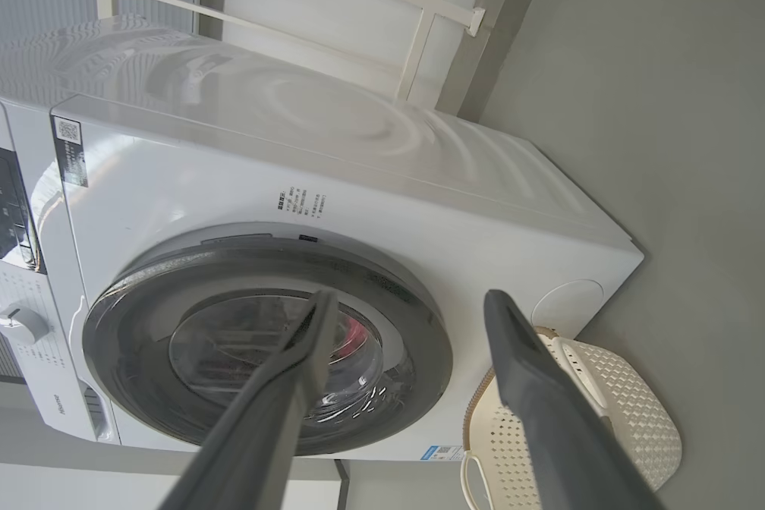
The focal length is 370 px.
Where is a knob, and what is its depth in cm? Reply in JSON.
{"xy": [19, 325], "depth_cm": 45.1}
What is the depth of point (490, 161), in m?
0.617
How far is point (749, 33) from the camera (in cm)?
43.3
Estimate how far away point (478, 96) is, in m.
1.129
